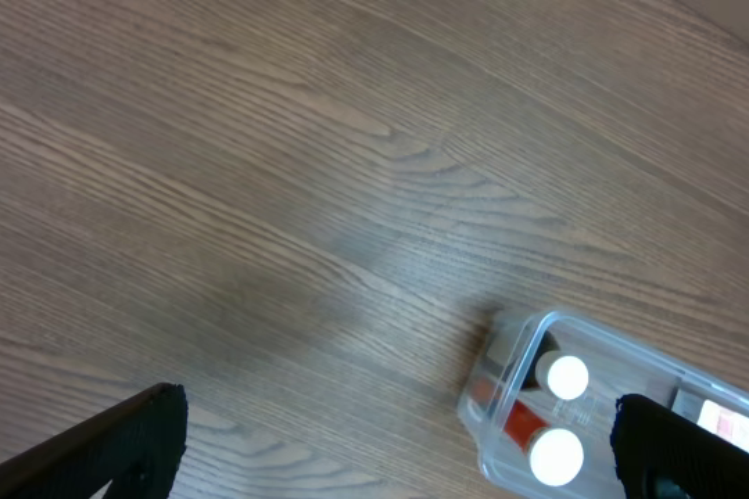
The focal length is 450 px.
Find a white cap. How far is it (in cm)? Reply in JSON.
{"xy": [555, 448], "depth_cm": 27.3}
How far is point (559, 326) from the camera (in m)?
0.424
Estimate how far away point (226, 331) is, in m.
0.371
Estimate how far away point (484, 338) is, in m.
0.411
